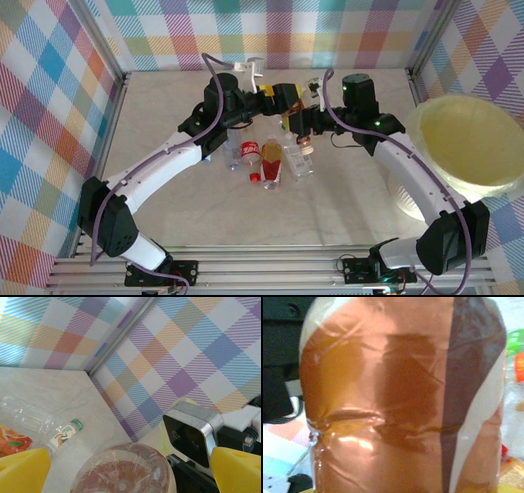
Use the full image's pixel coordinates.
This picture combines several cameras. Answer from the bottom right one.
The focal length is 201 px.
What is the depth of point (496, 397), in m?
0.06
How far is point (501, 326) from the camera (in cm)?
5.9
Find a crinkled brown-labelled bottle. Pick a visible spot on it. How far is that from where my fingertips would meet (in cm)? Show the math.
Where the fingertips would meet: pixel (410, 488), depth ≈ 9.3 cm
Crinkled brown-labelled bottle: pixel (399, 412), depth ≈ 4.9 cm
Ahead = object depth − fingertip depth = 4.9 − 9.3 = -4.4 cm
Right of the fingertips ≈ -0.3 cm
Down from the fingertips ≈ -3.5 cm
Total distance = √(ahead² + right² + down²) = √((-4.4)² + (-0.3)² + (-3.5)²) = 5.6 cm
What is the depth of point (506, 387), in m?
0.41
